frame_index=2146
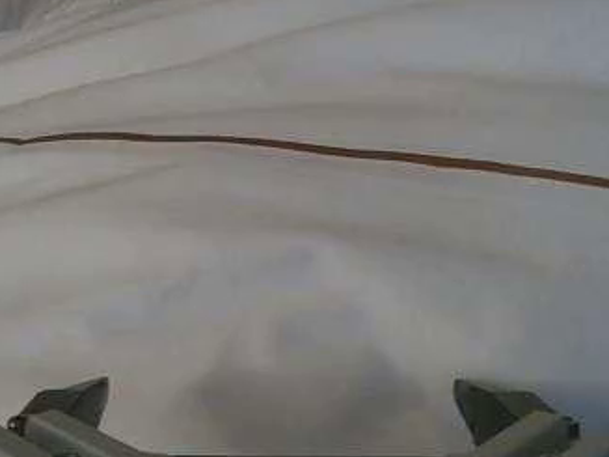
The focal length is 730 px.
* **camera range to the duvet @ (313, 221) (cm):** 27.1
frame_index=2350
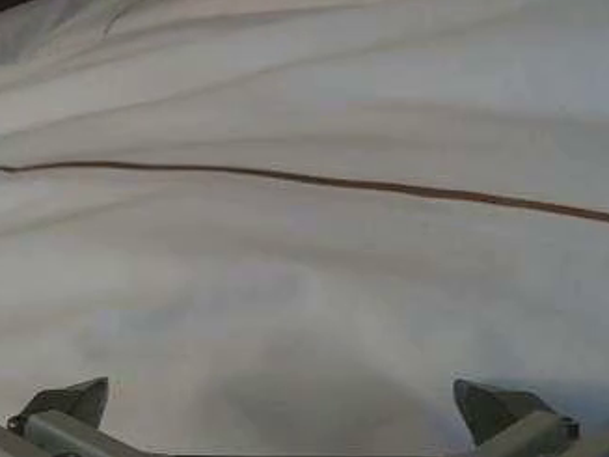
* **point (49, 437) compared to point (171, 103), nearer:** point (49, 437)
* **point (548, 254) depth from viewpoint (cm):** 25.9
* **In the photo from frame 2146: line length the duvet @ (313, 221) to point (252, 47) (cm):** 14.0
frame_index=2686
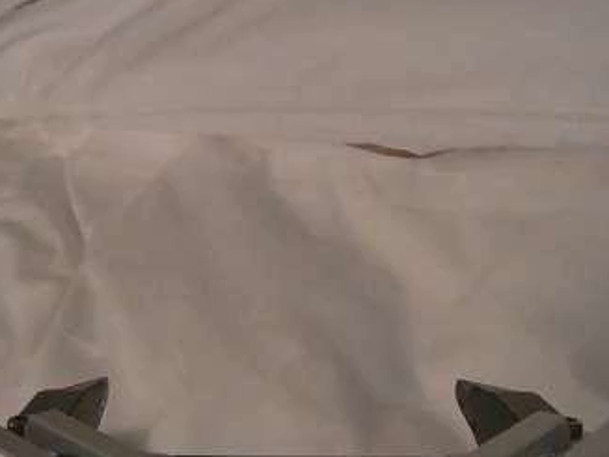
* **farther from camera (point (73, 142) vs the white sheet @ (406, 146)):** point (73, 142)
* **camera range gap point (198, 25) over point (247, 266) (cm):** 7.1
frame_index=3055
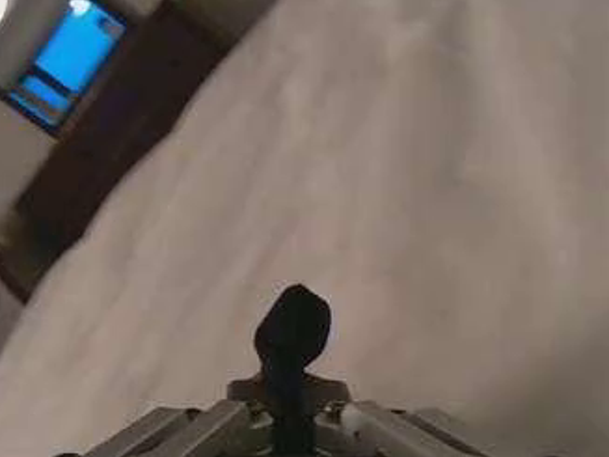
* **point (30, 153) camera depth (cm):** 348.9
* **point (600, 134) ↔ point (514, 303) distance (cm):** 6.1
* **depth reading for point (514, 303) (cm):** 23.3
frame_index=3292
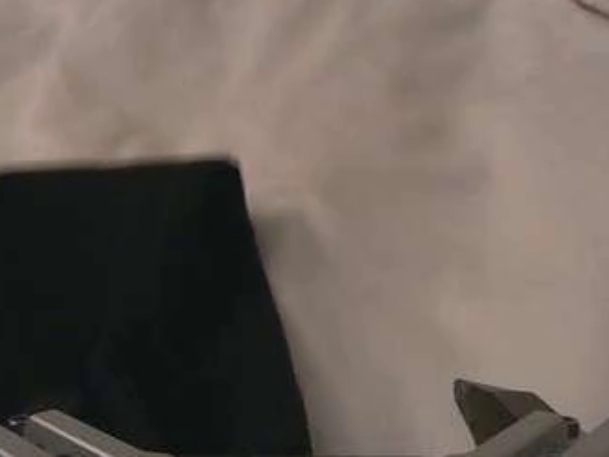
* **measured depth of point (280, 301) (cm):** 25.9
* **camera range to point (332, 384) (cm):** 23.3
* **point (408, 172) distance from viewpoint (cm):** 31.2
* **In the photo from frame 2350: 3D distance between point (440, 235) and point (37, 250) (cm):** 16.8
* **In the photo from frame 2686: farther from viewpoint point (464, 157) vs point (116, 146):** point (116, 146)
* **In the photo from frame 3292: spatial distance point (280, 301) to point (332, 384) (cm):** 3.9
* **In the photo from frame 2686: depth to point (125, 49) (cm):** 52.6
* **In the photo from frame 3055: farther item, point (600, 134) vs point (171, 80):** point (171, 80)
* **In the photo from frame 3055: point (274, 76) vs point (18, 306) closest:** point (274, 76)
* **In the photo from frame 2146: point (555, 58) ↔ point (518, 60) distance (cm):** 1.5
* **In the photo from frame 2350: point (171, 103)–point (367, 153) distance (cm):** 12.2
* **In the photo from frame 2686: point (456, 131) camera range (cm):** 29.5
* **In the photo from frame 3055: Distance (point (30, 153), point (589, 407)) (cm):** 361.8
